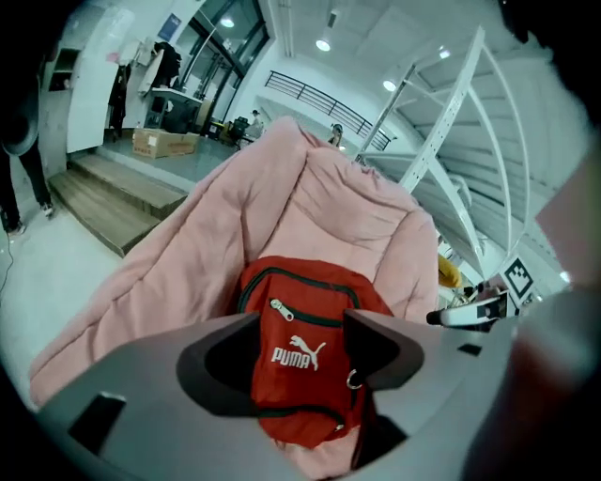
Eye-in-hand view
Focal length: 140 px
more distant: point (300, 260) or point (322, 227) = point (322, 227)
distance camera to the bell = no bell in view
depth reading for point (212, 300) = 6.9 inches
